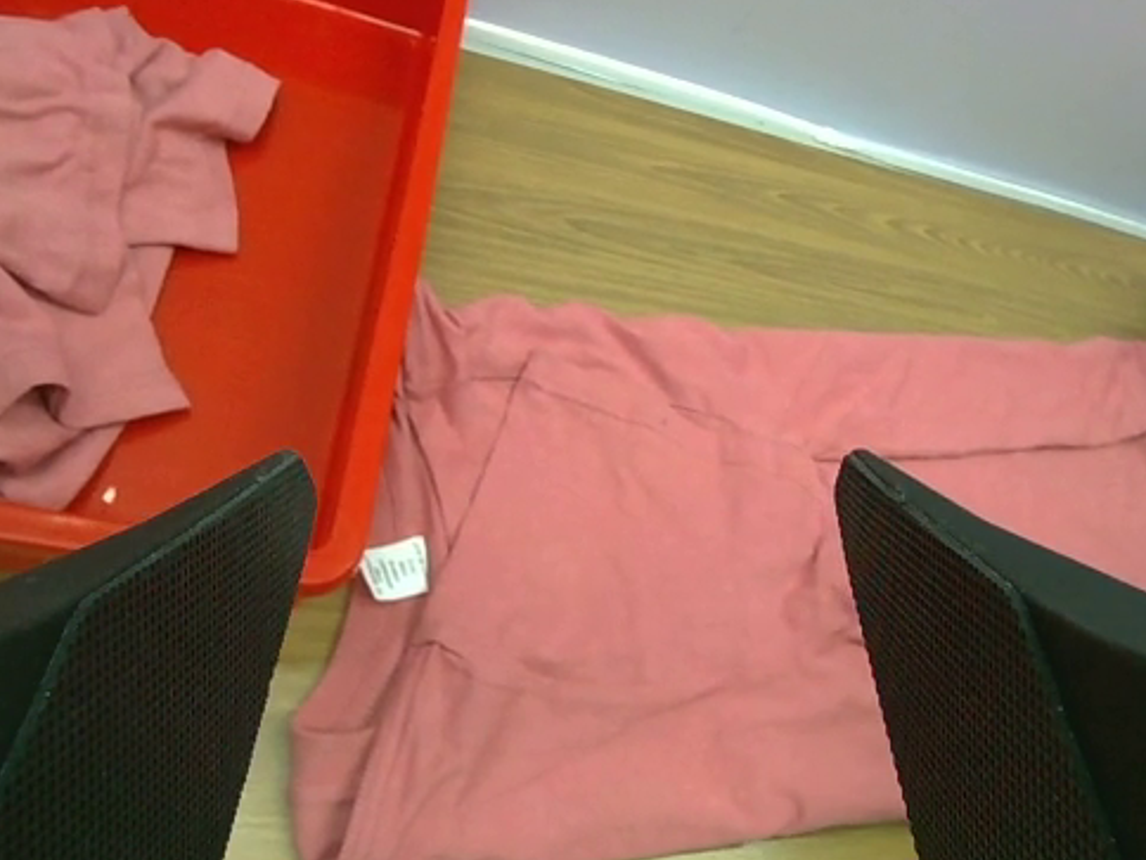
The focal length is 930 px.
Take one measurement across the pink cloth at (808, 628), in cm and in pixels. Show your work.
Real size ≈ 27.8 cm
Opposite edges: (775, 331), (831, 823)
Apparent size = √((831 − 775)² + (823 − 331)²) = 495 px
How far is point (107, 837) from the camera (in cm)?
9.1
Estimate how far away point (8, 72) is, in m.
0.434
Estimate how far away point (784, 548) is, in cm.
48.6
